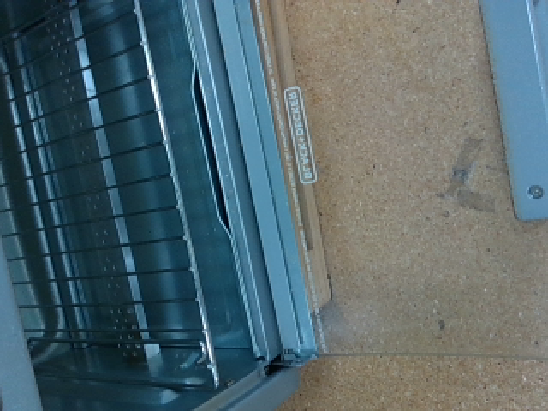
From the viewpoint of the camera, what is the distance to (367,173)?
14.57 inches

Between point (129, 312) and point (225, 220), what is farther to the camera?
point (129, 312)

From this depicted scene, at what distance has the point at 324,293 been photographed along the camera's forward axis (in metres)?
0.394

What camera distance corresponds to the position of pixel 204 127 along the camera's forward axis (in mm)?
335

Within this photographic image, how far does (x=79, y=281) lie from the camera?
0.442 meters

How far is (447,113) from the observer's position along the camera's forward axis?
334 millimetres

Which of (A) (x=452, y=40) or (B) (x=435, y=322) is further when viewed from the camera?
(B) (x=435, y=322)

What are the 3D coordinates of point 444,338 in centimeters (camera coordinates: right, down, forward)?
(11.0, 9.2, 36.1)

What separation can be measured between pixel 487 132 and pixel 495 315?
0.118m

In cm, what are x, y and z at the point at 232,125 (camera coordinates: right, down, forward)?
(-3.2, -5.0, 33.2)

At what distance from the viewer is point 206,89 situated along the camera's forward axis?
1.070 ft

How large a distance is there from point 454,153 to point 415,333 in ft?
0.425

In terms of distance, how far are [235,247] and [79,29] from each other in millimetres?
205

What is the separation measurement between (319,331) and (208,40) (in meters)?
0.198

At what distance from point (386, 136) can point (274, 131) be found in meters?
0.081

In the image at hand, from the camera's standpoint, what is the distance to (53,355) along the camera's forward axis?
447mm

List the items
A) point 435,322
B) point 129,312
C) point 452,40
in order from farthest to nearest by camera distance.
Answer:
point 129,312, point 435,322, point 452,40

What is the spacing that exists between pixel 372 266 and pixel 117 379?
0.634 feet

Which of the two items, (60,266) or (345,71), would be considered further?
(60,266)

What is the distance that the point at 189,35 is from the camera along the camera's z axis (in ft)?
1.059

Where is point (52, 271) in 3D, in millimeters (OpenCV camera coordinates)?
(-200, 58, 458)

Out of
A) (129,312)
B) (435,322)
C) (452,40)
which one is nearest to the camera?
(452,40)

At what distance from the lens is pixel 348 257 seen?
390 millimetres
